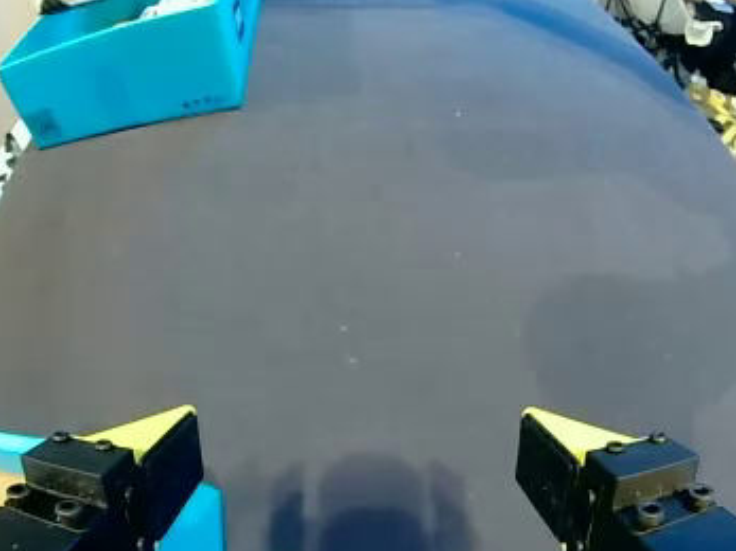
1. depth of pixel 291,181
Use millimetres. No need to be exact. Answer in a sentence.
The scene depth at pixel 291,181 is 422 mm.
2. depth of pixel 126,215
Use millimetres. No need to be exact. Answer in a sentence.
The scene depth at pixel 126,215 is 406 mm.
3. depth of pixel 81,253
Use millimetres. No need to be exact. Answer in a sentence.
The scene depth at pixel 81,253 is 381 mm.
4. depth of pixel 486,344
Use millimetres. No need to be exact. Answer in a sentence.
The scene depth at pixel 486,344 is 331 mm.
5. depth of pixel 694,433
Use millimetres. No need to be exact. Answer in a sentence.
The scene depth at pixel 694,433 is 278 mm.
6. depth of pixel 185,79
Use millimetres. No need to be exact. Answer in a sentence.
The scene depth at pixel 185,79 is 440 mm.
7. Determine the distance from pixel 236,359 to pixel 486,344. Use millimetres. No need to be exact. Answer in a sentence.
As the crow flies, pixel 236,359 to pixel 486,344 is 189 mm.
